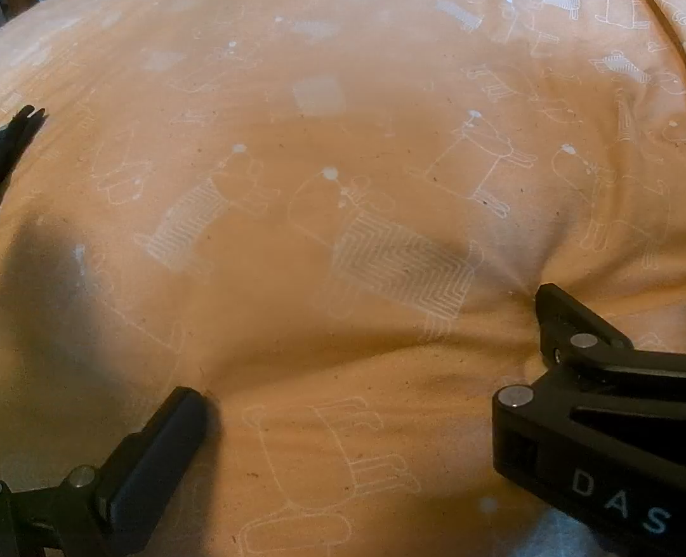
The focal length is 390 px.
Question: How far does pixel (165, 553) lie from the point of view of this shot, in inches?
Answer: 4in

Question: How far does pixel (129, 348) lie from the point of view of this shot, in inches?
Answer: 5in

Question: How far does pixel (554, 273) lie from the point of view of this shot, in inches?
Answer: 5in

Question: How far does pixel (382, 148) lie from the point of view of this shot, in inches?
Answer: 5in

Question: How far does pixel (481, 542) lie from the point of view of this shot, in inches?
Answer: 4in

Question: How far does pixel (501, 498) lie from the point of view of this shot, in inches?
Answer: 4in

